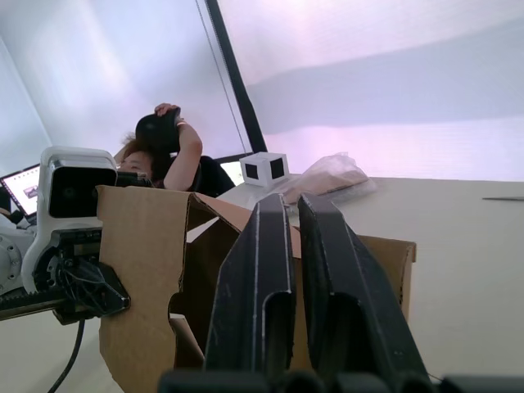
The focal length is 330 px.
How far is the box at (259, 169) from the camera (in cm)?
89.5
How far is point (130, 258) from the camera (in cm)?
16.6
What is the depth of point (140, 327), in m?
0.15
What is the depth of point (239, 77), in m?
0.93
